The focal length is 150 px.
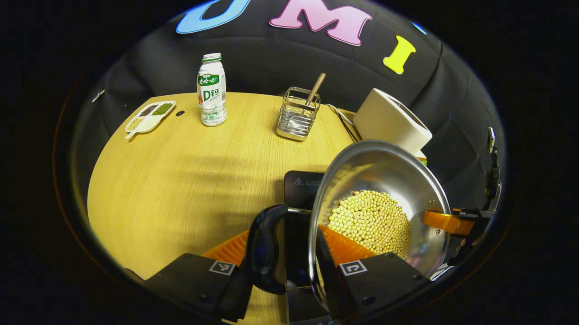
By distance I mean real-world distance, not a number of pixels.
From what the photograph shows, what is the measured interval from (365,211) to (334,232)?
101 mm

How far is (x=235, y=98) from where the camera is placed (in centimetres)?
42.4

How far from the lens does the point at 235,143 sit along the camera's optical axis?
0.292 m

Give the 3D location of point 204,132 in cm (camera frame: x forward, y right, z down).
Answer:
(29.3, -20.0, -8.8)

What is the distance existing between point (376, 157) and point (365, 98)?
0.577m

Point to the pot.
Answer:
[378,202]

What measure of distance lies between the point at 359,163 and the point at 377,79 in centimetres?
63.2

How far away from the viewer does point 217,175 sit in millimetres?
235

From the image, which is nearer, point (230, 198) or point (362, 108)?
point (230, 198)

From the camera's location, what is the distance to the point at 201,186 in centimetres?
21.3

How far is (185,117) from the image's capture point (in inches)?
12.39

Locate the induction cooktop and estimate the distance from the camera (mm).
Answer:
[303,190], 193 mm

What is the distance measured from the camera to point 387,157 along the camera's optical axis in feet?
0.632

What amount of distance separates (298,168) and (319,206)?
17.2 centimetres

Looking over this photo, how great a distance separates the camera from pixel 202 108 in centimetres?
25.9

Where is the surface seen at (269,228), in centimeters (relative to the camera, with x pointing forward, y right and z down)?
(10.3, -1.6, 5.6)

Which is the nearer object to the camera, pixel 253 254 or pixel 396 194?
pixel 253 254

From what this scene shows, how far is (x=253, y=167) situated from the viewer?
0.863 feet

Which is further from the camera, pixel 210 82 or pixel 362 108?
pixel 362 108
